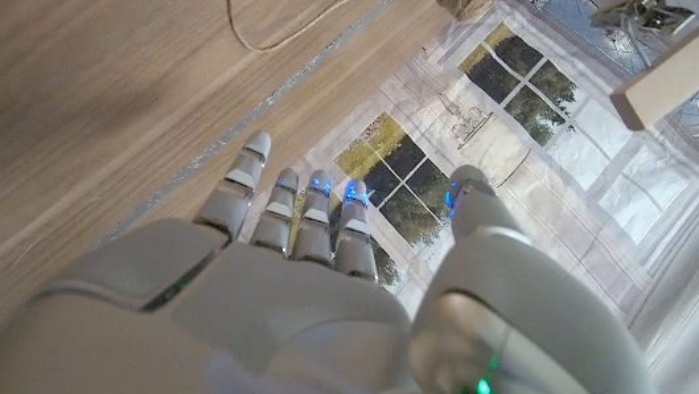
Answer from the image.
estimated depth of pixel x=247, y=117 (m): 0.311
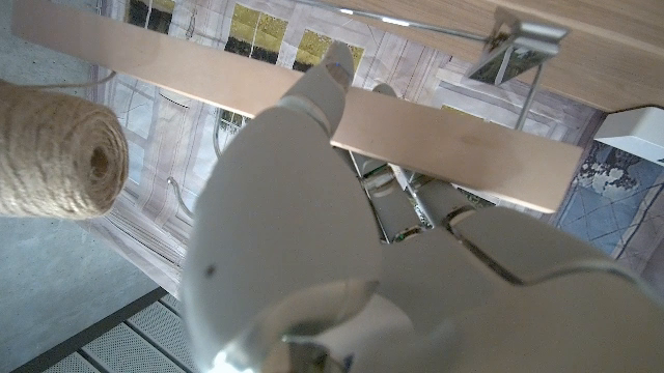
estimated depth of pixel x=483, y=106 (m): 0.452
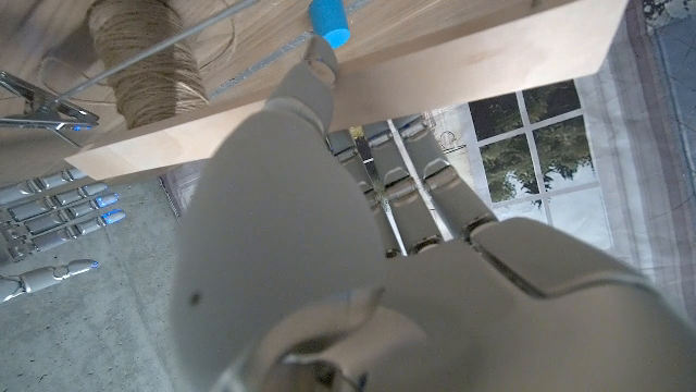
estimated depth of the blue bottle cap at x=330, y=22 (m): 0.263
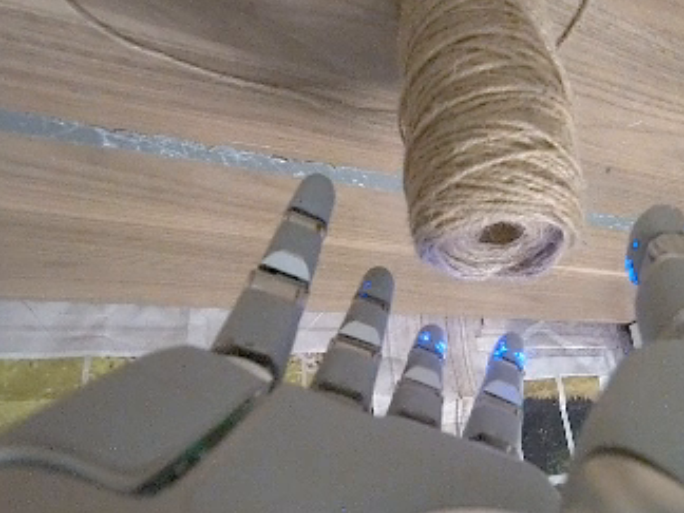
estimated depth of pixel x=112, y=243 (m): 0.410
